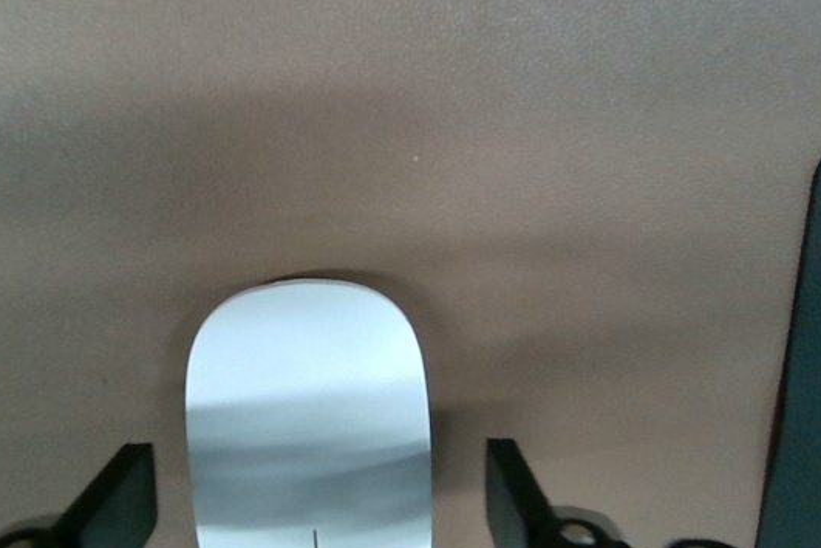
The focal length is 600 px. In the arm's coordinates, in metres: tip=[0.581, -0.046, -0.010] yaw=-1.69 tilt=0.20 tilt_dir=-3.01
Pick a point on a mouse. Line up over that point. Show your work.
Mouse: pixel (305, 400)
Spot straight below the gripper: (322, 456)
Gap right in the image ≈ -0.003 m
Gap up in the image ≈ 0.028 m
Image right, in the arm's axes = (cos(yaw), sin(yaw)) = (cos(-1.69), sin(-1.69)) = (-0.119, -0.993)
Image up, in the arm's axes = (-sin(yaw), cos(yaw)) = (0.993, -0.119)
Move = gap right · image right + gap up · image up = -0.003 · (-0.119, -0.993) + 0.028 · (0.993, -0.119) = (0.028, 0.000) m
Goal = tip + move = (0.581, -0.046) + (0.028, 0.000) = (0.609, -0.046) m
Distance to move = √(0.028² + 0.000²) = 0.028 m
Lined up before moving (within 0.02 m)? 0.028 ≥ 0.02, so no
